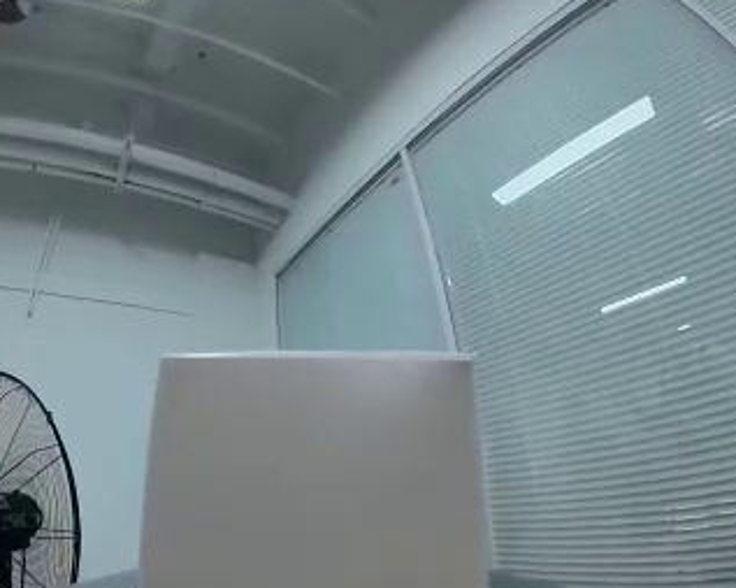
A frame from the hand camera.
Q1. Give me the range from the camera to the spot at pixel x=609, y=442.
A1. roughly 70.2 cm

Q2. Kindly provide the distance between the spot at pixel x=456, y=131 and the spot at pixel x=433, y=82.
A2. roughly 34.4 cm

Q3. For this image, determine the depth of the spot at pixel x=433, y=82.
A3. roughly 150.8 cm

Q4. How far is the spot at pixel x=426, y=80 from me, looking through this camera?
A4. roughly 154.8 cm

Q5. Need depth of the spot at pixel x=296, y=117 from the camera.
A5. roughly 260.7 cm

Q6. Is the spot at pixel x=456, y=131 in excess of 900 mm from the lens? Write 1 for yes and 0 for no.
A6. 1

